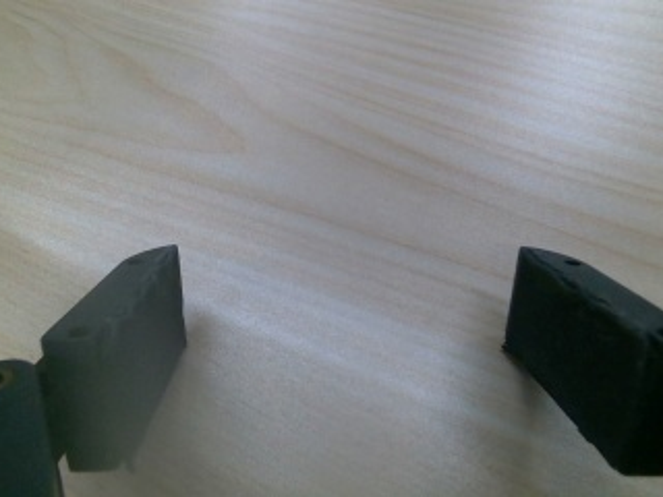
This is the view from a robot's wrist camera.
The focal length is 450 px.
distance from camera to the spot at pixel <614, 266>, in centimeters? That's 12.0 cm.
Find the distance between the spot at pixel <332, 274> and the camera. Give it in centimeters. Estimated at 11.5 cm.
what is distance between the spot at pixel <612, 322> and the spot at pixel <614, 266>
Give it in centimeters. I get 6.2 cm.
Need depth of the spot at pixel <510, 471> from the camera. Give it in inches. I'd estimate 3.8 in.
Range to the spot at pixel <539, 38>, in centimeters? Estimated at 16.3 cm.
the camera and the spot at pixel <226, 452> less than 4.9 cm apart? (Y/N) N
